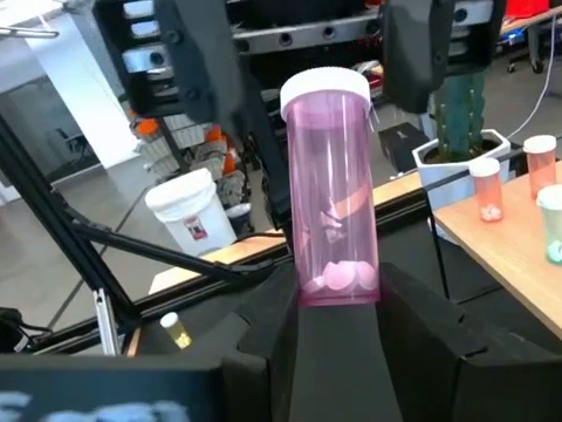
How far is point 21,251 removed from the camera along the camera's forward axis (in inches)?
169.95

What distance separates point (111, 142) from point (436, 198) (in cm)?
539.2

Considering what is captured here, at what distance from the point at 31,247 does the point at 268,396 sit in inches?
199.28

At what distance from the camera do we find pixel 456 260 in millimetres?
556

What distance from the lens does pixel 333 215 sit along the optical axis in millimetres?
102

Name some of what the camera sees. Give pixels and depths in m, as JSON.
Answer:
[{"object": "pink medicine bottle", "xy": [330, 194], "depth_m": 0.103}]

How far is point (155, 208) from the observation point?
2.368 meters

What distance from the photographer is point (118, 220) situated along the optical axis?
3.874 metres

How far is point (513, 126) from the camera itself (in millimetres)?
2749

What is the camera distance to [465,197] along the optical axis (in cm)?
43.4

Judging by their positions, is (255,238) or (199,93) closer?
(199,93)

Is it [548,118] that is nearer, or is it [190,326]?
[190,326]

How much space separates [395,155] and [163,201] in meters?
1.683

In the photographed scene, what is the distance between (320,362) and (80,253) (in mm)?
441

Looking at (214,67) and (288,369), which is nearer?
(288,369)

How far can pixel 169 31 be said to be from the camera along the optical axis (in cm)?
16.5

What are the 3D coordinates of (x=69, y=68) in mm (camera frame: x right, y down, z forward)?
(-2613, -1763, 4764)

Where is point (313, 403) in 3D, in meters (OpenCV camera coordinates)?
(0.038, 0.228, 0.441)
